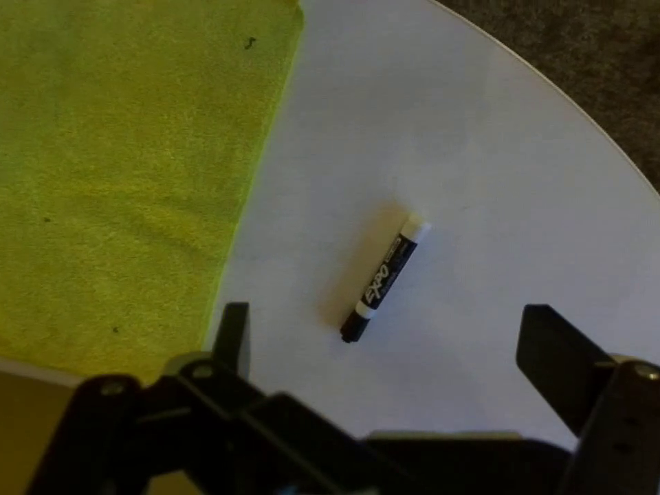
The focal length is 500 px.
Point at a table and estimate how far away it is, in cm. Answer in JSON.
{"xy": [488, 158], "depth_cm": 38.7}
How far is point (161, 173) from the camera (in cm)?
40.8
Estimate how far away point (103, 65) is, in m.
0.382
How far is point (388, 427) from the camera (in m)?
0.478
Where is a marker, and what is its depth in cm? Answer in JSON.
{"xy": [386, 276], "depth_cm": 41.7}
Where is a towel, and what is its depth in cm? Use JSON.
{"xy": [75, 179], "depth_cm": 41.2}
